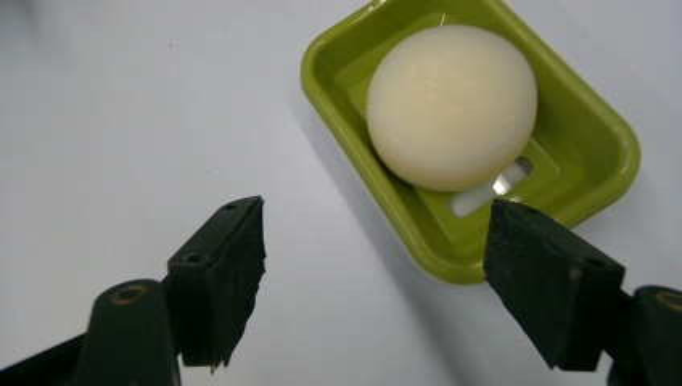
Compute the depth of the spot at (309,235) in camera coordinates.
17.7 cm
Give me the depth of the spot at (121,163).
21.3 cm
Range to the spot at (422,354)?
15.3 cm
At what distance from the camera does the spot at (250,205) appear?
7.5 cm
Please report the distance between the lens and the spot at (66,126).
23.0 cm
I want the depth gap: how far behind the spot at (390,182) is the spot at (184,34)?
8.6 cm
Measure the spot at (390,182) to the spot at (422,354), straight line.
7.8 cm
